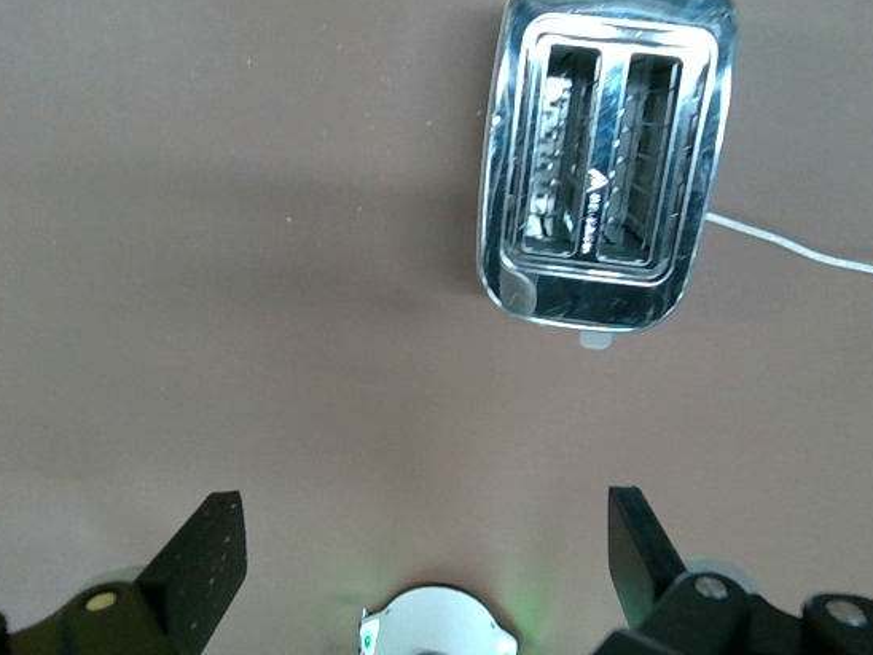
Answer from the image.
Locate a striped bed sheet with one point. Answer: Not in view.
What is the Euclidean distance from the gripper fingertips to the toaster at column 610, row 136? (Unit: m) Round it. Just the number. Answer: 0.31
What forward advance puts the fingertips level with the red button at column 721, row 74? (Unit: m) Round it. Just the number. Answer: Can't see any red button.
